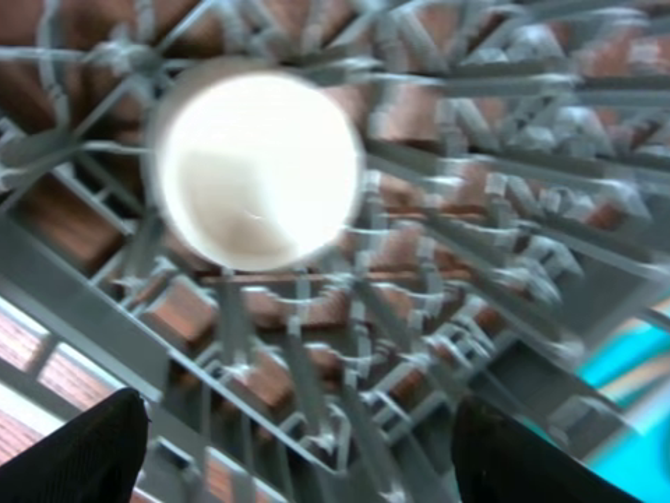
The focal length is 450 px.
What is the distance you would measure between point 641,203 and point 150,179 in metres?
0.286

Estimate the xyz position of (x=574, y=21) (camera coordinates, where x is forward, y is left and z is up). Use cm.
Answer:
(24.4, -12.4, 11.9)

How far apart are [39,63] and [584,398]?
0.304m

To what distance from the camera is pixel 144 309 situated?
22.9 centimetres

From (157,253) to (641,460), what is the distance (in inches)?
16.82

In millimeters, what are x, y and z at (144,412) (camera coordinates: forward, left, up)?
(94, 41, -34)

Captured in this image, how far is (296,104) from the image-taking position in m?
0.120

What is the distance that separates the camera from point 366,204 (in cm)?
24.5

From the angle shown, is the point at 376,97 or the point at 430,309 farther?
the point at 430,309

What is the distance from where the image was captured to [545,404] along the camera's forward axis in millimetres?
256

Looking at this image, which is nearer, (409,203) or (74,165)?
(74,165)

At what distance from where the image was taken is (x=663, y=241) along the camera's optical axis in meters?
0.278

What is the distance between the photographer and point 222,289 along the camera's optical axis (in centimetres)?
23.3

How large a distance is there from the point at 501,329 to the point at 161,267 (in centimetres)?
21.5

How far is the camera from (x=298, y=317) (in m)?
0.258

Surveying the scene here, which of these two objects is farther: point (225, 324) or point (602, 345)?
point (602, 345)

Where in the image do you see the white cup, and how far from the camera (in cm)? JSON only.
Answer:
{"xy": [258, 166], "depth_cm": 12.3}

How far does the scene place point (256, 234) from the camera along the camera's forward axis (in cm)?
12.9
